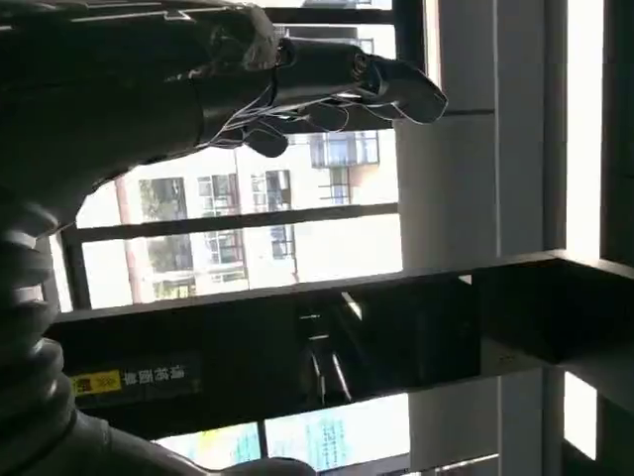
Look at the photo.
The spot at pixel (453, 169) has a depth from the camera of 231.4cm.
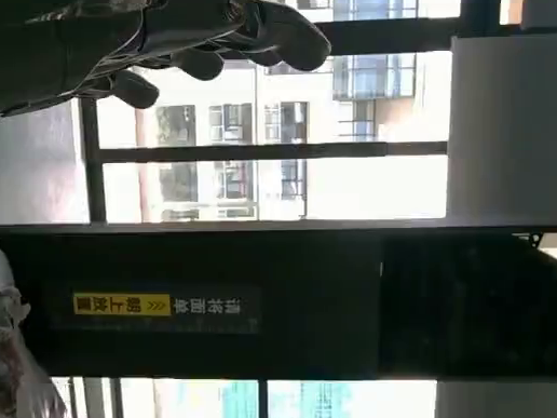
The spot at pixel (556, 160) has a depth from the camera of 217.2cm.
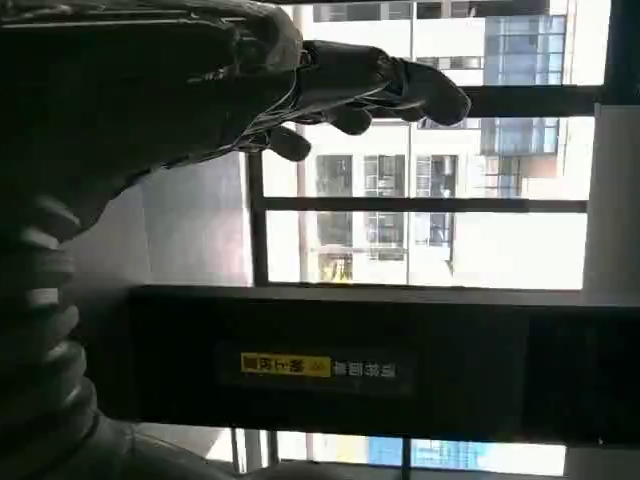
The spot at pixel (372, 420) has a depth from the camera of 42.1cm.
